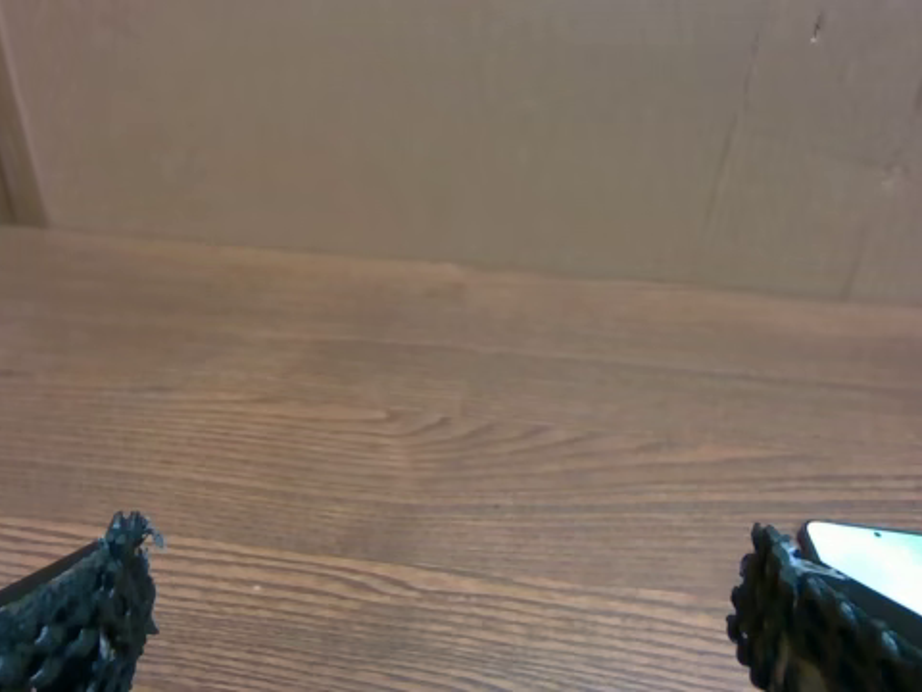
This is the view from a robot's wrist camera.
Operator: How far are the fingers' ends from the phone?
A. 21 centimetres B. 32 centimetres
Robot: B.
